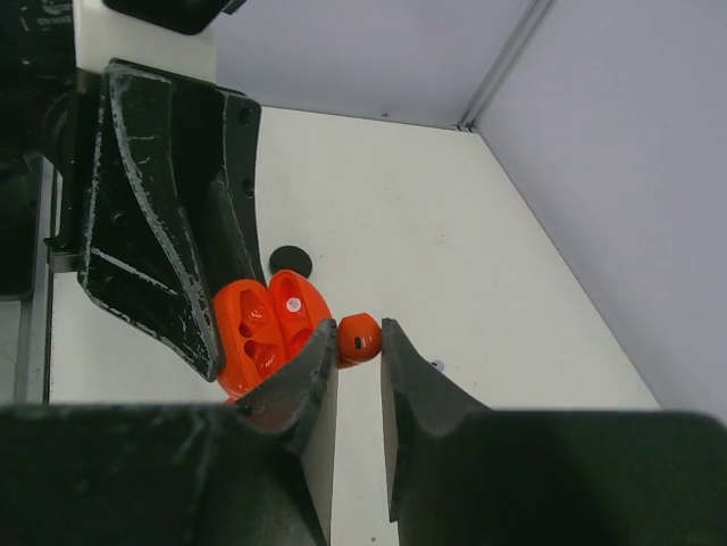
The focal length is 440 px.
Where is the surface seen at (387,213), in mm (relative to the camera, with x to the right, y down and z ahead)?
(33, -90, 636)

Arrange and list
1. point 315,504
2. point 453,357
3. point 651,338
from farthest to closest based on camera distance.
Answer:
1. point 651,338
2. point 453,357
3. point 315,504

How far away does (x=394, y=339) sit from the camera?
12.1cm

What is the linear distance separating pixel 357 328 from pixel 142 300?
0.358ft

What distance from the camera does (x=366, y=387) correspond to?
45.8 centimetres

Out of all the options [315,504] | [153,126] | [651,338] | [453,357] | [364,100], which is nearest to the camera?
[315,504]

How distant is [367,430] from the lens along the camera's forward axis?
0.43 metres

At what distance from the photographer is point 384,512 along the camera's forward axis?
391 millimetres

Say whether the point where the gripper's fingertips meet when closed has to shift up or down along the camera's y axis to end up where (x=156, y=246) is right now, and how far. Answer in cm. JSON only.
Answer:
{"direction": "up", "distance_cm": 3.0}

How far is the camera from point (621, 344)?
0.67m

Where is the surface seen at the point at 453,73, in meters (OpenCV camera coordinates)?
(0.170, -0.389, 0.845)

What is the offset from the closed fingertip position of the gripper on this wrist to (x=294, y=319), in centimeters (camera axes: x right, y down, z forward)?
(-2.7, -0.1, 2.7)

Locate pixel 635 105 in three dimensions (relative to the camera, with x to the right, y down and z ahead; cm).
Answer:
(39.2, -24.7, 63.4)

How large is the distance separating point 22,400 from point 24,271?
0.396 feet

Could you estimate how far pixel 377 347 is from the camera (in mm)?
145

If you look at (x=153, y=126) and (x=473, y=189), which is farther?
(x=473, y=189)

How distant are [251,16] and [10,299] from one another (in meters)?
0.51

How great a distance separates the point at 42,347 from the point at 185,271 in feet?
0.94

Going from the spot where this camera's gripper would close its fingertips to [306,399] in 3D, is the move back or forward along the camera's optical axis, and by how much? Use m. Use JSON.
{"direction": "back", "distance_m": 0.068}

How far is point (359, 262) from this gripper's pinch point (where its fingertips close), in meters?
0.41

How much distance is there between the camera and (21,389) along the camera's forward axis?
0.35m

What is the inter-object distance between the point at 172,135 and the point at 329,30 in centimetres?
60.8

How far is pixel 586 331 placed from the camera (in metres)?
0.64

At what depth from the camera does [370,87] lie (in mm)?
817

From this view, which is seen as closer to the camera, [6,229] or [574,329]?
[6,229]

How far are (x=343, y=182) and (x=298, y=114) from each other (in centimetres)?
15.3

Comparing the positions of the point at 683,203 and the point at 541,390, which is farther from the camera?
the point at 683,203
